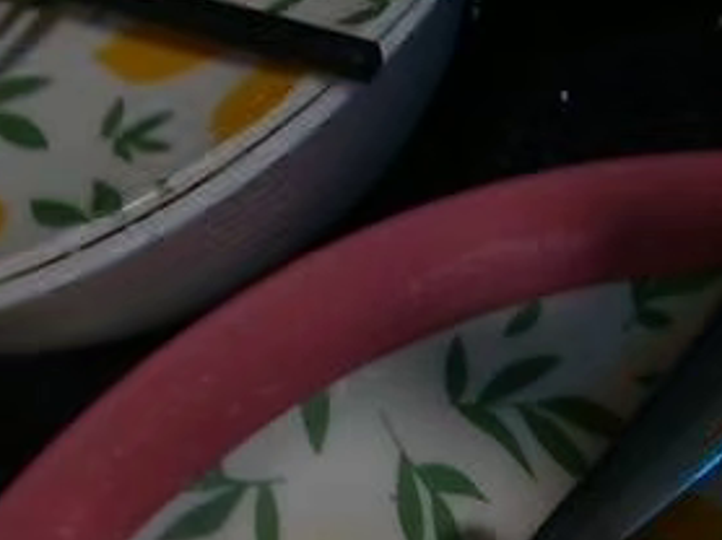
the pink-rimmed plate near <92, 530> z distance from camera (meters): 0.129
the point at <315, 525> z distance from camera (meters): 0.123
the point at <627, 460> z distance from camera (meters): 0.103
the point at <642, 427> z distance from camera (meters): 0.108
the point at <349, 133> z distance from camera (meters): 0.134
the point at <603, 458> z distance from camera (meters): 0.106
